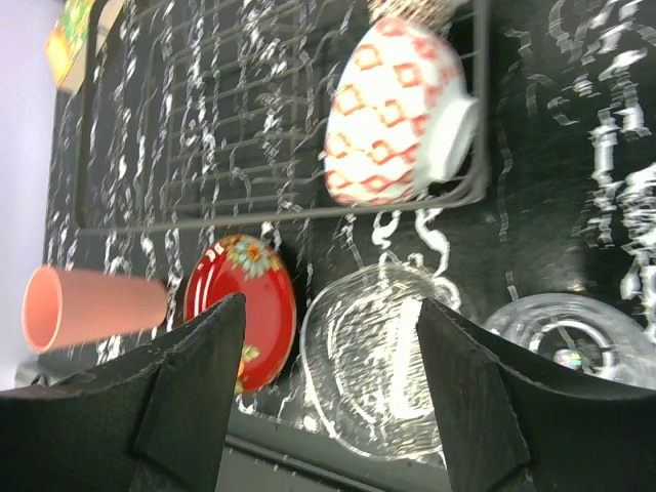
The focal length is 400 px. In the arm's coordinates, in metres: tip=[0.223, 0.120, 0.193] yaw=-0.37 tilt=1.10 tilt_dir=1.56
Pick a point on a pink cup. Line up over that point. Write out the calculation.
Pink cup: at (72, 306)
Spot straight below the gripper: (468, 300)
Gap right in the image ≈ -0.349 m
Gap up in the image ≈ -0.005 m
Image right, in the arm's axes = (cos(yaw), sin(yaw)) = (cos(-0.37), sin(-0.37)) = (0.932, -0.362)
Image up, in the arm's axes = (-sin(yaw), cos(yaw)) = (0.362, 0.932)
Move = gap right · image right + gap up · image up = -0.349 · (0.932, -0.362) + (-0.005) · (0.362, 0.932) = (-0.327, 0.122) m
New position = tip + move = (0.223, 0.120) + (-0.327, 0.122) = (-0.104, 0.242) m
Length of the move = √((-0.327)² + 0.122²) = 0.349 m
Lined up before the move (within 0.02 m)? 0.349 ≥ 0.02, so no
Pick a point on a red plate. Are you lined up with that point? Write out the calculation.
Red plate: at (240, 263)
Spot straight below the gripper: (468, 300)
Gap right in the image ≈ -0.229 m
Gap up in the image ≈ 0.039 m
Image right, in the arm's axes = (cos(yaw), sin(yaw)) = (cos(-0.37), sin(-0.37)) = (0.932, -0.362)
Image up, in the arm's axes = (-sin(yaw), cos(yaw)) = (0.362, 0.932)
Move = gap right · image right + gap up · image up = -0.229 · (0.932, -0.362) + 0.039 · (0.362, 0.932) = (-0.199, 0.119) m
New position = tip + move = (0.223, 0.120) + (-0.199, 0.119) = (0.024, 0.239) m
Length of the move = √((-0.199)² + 0.119²) = 0.232 m
Lined up (within 0.02 m)? 0.232 ≥ 0.02, so no
